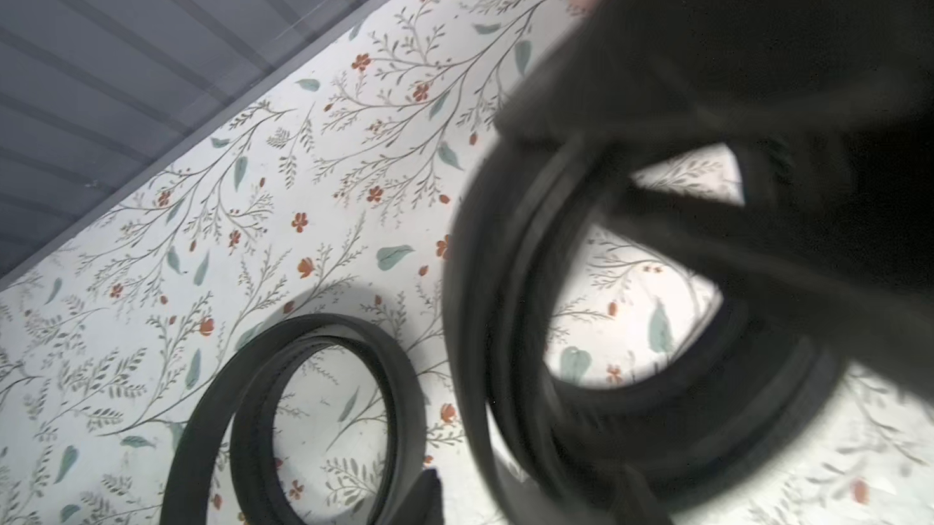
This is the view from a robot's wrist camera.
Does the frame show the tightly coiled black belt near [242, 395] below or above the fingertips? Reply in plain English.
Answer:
The tightly coiled black belt near [242, 395] appears above the fingertips in the frame.
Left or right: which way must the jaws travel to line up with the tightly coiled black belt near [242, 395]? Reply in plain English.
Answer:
To bring the tool in line with the tightly coiled black belt near [242, 395], nudge it left.
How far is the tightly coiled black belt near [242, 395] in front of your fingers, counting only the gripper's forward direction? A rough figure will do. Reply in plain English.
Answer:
Ignoring sideways offset, the tightly coiled black belt near [242, 395] is ahead of the fingertips along the approach axis by 166mm.
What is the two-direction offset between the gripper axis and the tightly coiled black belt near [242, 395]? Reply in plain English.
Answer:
To center the tightly coiled black belt near [242, 395] on the tool axis, the gripper moves 202mm left and 139mm down.
